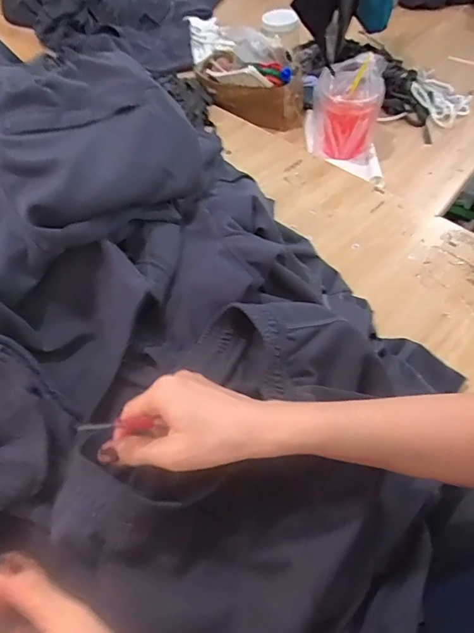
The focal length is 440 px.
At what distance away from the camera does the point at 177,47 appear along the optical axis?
1261mm

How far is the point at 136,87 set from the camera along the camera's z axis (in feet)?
1.425

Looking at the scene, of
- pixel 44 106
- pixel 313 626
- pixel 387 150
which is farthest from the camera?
pixel 387 150

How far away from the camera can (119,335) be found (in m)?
0.407

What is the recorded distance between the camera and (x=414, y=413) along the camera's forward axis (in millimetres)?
342

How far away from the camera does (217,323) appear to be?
1.402 ft

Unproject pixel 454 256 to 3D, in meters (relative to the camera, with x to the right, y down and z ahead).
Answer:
(0.343, -0.095, 0.699)

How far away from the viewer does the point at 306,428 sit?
325mm

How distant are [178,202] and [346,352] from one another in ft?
0.766

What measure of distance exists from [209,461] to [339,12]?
3.742 ft

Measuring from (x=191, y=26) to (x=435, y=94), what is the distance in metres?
0.710

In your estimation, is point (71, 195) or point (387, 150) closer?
point (71, 195)

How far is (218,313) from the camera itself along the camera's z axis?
16.49 inches

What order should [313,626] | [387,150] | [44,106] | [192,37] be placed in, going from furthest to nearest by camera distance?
[192,37]
[387,150]
[44,106]
[313,626]

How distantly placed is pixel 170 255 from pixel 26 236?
129 mm

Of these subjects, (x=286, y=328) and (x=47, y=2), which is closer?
(x=286, y=328)

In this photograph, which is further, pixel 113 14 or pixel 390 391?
pixel 113 14

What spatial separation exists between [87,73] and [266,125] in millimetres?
656

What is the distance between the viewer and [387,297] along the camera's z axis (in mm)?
659

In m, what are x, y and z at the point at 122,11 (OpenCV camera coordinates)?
(-0.331, -0.886, 1.291)

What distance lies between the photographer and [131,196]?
0.416 m

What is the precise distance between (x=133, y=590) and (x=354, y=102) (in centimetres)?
82.5

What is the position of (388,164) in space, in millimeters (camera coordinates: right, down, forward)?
(308, -309, 904)
